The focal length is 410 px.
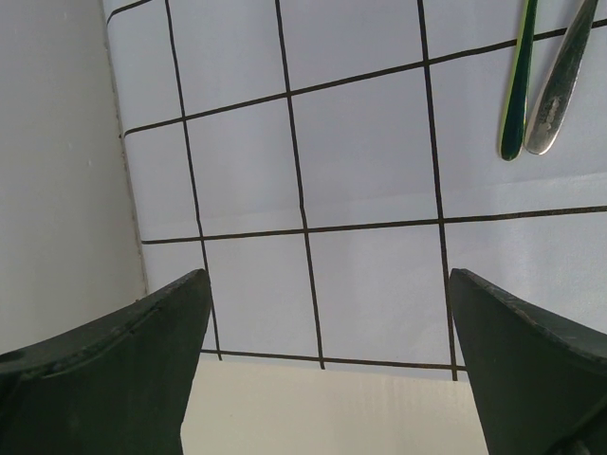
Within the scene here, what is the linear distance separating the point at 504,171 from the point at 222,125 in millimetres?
175

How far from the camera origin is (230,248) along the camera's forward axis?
11.14 inches

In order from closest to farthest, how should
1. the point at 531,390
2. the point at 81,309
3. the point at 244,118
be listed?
the point at 531,390 → the point at 244,118 → the point at 81,309

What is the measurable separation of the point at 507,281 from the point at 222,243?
0.182m

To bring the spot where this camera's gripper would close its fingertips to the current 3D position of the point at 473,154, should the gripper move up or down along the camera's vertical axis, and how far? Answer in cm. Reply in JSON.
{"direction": "up", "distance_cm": 5.6}

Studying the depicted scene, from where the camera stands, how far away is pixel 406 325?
0.233 m

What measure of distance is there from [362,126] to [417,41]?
5.2 centimetres

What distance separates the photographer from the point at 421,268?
0.224 metres

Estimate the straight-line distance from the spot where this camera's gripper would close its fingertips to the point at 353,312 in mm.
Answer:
106

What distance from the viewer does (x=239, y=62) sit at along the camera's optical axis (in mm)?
259

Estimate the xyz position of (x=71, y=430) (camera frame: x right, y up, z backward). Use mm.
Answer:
(-40, -35, -73)

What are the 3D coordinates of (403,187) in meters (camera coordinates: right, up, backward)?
(0.056, 0.022, -0.222)

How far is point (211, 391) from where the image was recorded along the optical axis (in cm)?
31.1

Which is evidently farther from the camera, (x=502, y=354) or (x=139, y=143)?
(x=139, y=143)

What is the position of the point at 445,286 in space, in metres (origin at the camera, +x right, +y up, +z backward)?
(0.078, -0.033, -0.219)

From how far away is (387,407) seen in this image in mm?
246

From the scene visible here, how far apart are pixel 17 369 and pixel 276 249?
0.203 m

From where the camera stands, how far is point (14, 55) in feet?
0.972

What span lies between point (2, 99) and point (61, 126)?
0.039m

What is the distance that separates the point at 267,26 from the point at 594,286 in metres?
0.228

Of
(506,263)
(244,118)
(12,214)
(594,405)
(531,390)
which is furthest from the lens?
(12,214)

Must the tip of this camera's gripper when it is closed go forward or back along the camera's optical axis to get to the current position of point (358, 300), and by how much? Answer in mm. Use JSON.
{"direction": "forward", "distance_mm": 95}

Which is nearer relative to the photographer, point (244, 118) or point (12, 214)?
point (244, 118)

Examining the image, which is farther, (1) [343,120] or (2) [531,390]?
(1) [343,120]

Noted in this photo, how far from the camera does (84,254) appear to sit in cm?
33.5

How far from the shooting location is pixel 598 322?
7.34 inches

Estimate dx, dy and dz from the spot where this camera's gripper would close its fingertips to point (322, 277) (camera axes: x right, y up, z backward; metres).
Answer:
(0.003, -0.013, -0.104)
